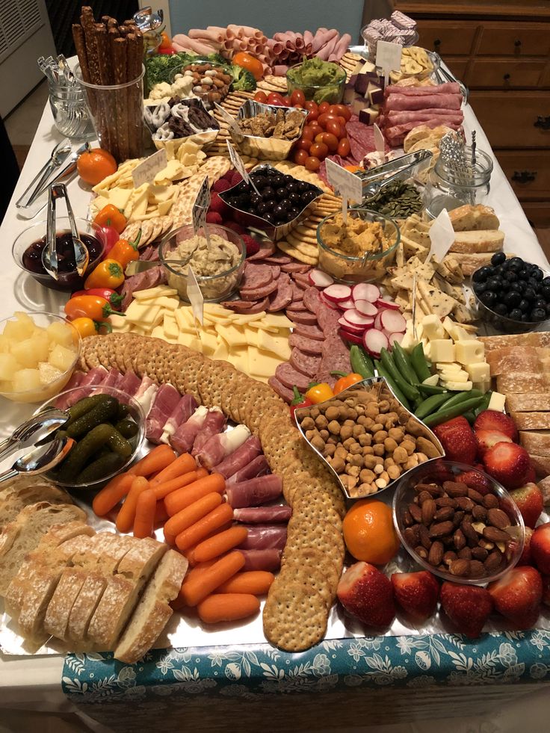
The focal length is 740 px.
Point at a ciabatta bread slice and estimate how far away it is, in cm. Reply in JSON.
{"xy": [153, 608], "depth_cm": 56.2}
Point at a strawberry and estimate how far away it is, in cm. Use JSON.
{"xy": [518, 595], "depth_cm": 57.5}
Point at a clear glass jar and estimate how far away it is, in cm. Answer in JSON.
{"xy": [457, 184], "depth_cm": 91.3}
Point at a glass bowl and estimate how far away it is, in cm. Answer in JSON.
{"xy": [444, 475], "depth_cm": 63.9}
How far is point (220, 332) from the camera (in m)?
0.77
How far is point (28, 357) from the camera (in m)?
0.70
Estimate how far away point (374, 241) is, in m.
0.85
